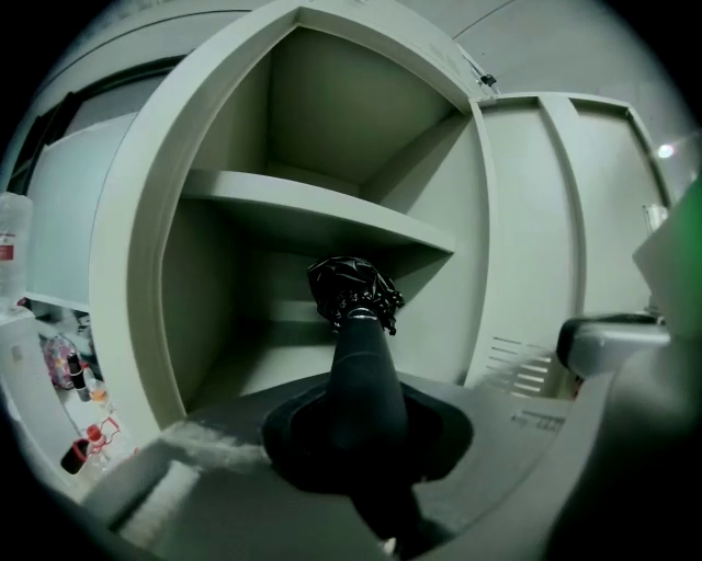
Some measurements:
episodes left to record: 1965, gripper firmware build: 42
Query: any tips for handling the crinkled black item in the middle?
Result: Keep the loose folds from snagging on the shelf.
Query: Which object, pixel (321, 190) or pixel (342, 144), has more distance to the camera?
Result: pixel (342, 144)
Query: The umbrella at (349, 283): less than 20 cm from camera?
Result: yes
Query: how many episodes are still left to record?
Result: 1965 episodes
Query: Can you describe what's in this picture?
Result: A fisheye view into an open pale cabinet with an inner shelf and its door swung to the right, with a crinkled shiny black object at the centre and some clutter including bottles on the left.
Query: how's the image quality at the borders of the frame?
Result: The fisheye view bends straight edges and the corners go fully black.
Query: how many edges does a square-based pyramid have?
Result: 8 edges
